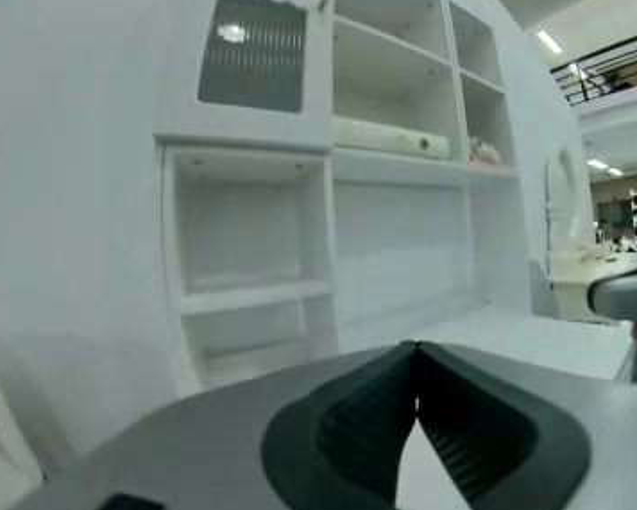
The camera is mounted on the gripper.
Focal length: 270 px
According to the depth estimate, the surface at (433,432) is 10 cm from the camera.
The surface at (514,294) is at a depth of 82 cm.
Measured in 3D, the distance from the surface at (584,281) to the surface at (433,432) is 151 cm.
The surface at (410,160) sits 55 cm from the camera.
